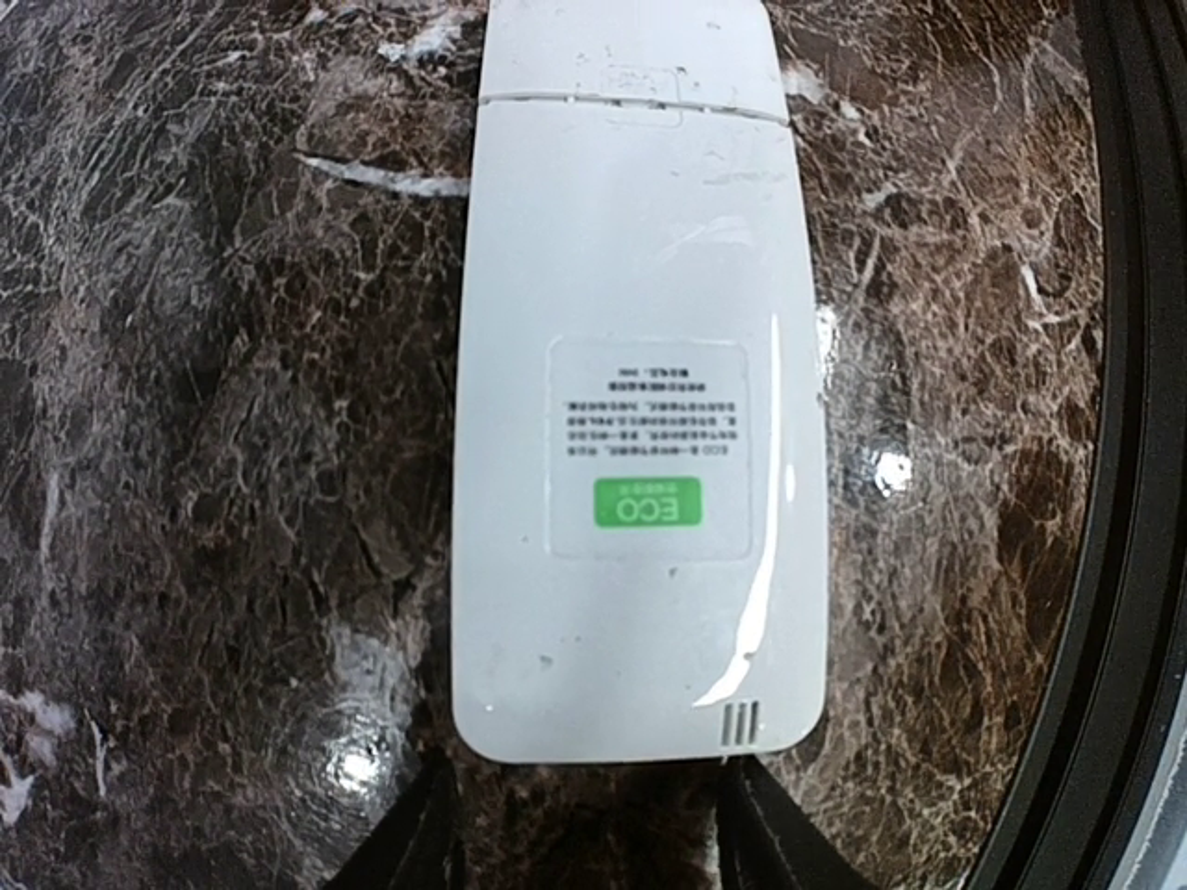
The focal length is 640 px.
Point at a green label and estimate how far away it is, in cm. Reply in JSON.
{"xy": [624, 501], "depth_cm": 8.6}
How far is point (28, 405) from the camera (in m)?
0.098
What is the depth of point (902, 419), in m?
0.109
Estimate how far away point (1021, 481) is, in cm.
10.9
